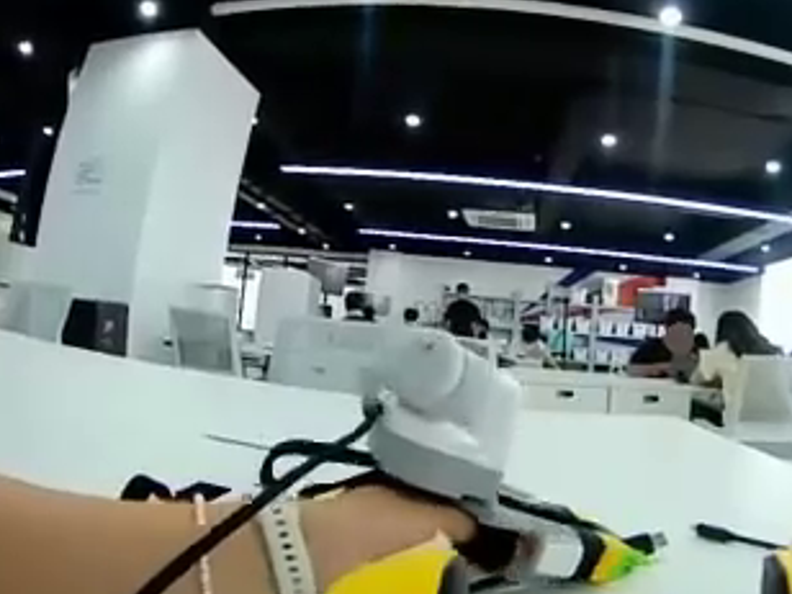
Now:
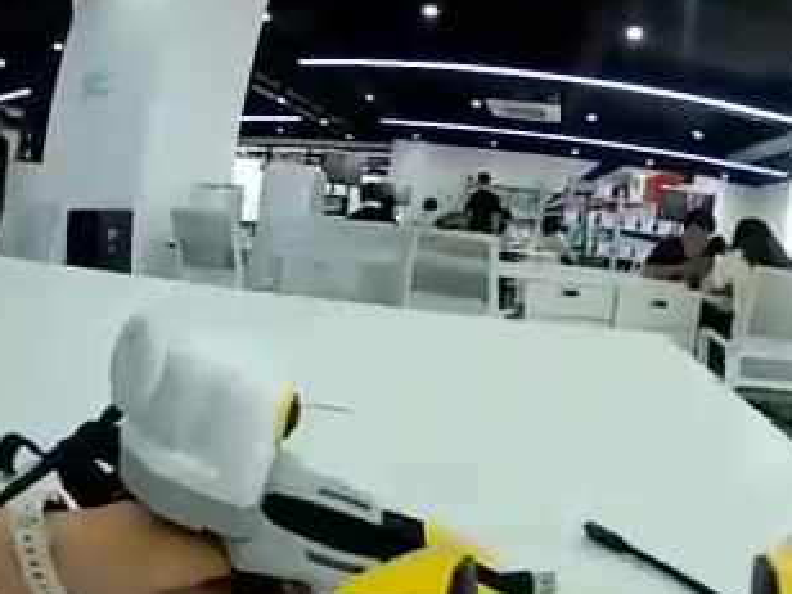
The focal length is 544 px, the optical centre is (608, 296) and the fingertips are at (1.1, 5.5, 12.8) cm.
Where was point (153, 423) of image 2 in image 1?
[444, 408]
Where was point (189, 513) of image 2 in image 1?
[452, 482]
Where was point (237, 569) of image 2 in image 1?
[482, 528]
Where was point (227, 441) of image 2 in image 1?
[499, 421]
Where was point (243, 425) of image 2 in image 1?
[510, 413]
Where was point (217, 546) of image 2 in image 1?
[467, 512]
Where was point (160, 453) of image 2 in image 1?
[443, 432]
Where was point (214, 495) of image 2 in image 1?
[484, 464]
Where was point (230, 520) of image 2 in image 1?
[489, 486]
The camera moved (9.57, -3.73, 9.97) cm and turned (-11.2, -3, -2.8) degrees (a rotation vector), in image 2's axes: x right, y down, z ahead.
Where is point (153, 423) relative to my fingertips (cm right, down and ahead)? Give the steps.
Same point in image 1: (444, 408)
Lens distortion: too large to triangulate
Depth ≈ 13.5 cm
Right of the camera ≈ -15.8 cm
Down from the camera ≈ 4.4 cm
Offset = (right, down, depth) − fingertips = (-15.8, 4.4, 13.5) − (1.1, 5.5, 12.8) = (-16.9, -1.1, 0.7) cm
Would closing now pinch that exact spot? no
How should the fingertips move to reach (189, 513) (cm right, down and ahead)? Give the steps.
Same point in image 1: (452, 482)
Lens distortion: too large to triangulate
Depth ≈ 14.3 cm
Right of the camera ≈ -15.4 cm
Down from the camera ≈ 8.0 cm
Offset = (right, down, depth) − fingertips = (-15.4, 8.0, 14.3) − (1.1, 5.5, 12.8) = (-16.5, 2.5, 1.5) cm
Would closing now pinch that exact spot? no
